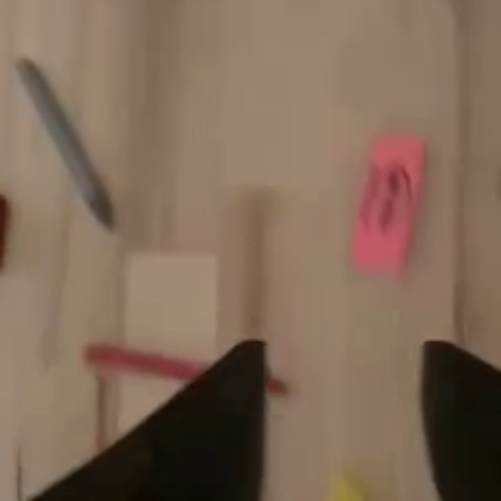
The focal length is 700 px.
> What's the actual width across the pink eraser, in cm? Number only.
2.1
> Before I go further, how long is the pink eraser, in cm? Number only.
5.2
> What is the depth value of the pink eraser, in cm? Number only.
26.2
